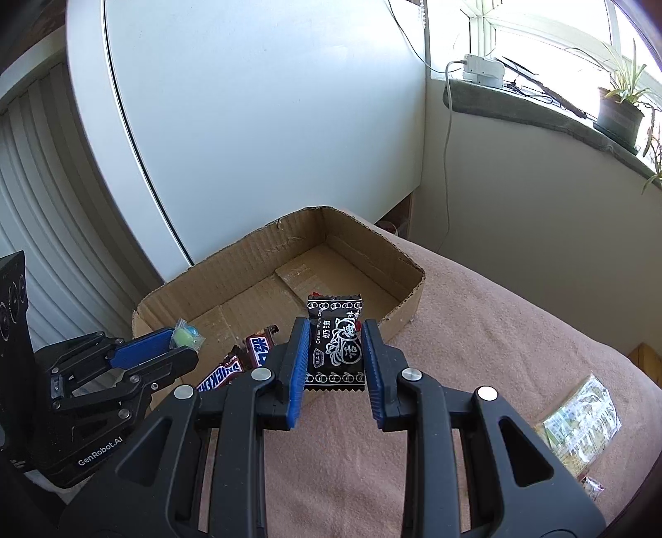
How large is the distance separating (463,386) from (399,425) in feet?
0.560

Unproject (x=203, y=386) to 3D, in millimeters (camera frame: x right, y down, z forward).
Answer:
(-114, 111, 187)

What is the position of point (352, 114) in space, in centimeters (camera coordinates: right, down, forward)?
(3.3, -24.2, 36.8)

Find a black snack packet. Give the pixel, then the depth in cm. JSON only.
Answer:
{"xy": [335, 343], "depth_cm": 11.1}

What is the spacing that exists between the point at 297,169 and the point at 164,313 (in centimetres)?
25.6

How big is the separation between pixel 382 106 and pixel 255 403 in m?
0.498

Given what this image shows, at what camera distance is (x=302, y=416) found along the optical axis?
189 millimetres

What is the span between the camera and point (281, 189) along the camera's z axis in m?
0.335

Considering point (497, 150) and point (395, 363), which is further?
point (497, 150)

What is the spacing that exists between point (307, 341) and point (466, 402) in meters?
0.069

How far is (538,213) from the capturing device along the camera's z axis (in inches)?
17.83

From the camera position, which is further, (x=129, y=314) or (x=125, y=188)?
(x=129, y=314)

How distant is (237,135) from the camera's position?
247mm

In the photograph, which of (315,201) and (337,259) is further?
(315,201)

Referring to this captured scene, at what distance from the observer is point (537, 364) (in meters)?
0.182

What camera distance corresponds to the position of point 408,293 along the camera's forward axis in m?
0.244

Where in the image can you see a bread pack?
[579, 418]

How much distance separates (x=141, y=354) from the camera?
13.4cm

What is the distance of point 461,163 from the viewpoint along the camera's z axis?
54.4cm
